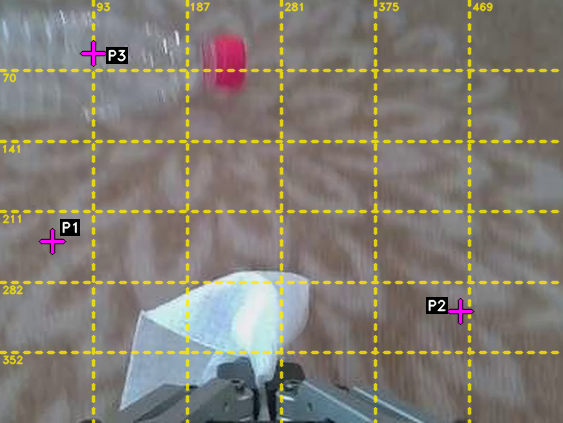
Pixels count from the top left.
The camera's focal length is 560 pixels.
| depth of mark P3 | 366mm |
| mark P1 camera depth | 266mm |
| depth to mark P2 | 281mm |
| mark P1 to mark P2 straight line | 204mm |
